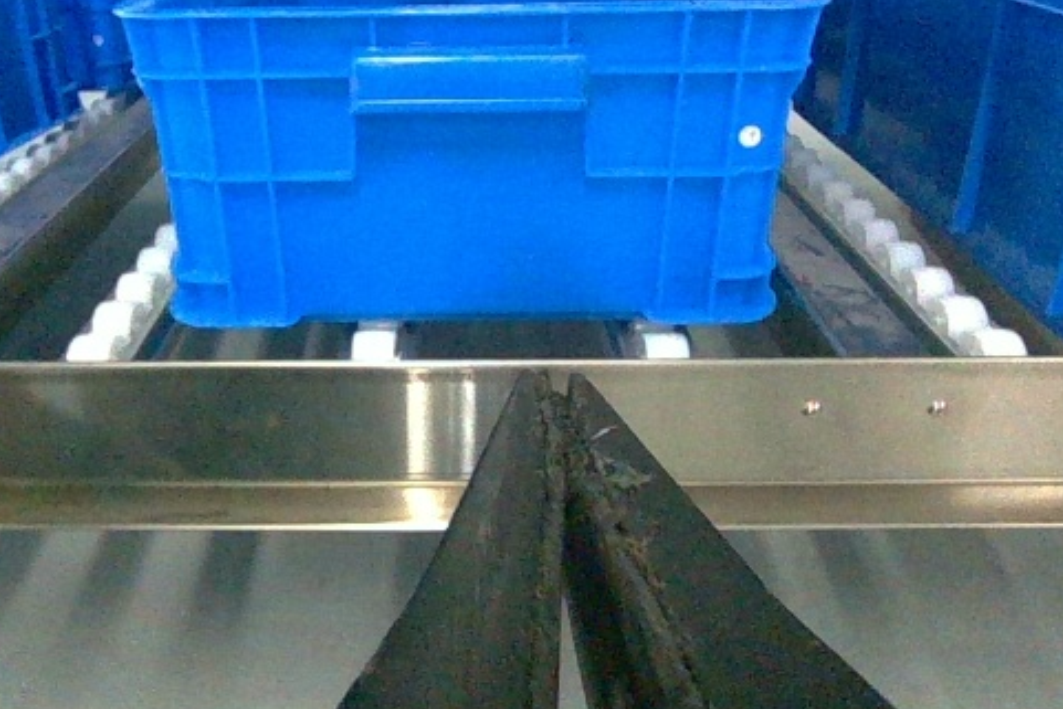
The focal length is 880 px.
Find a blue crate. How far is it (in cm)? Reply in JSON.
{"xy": [379, 93], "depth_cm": 38.1}
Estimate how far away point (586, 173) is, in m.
0.409
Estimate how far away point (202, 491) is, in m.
0.416
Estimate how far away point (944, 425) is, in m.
0.382
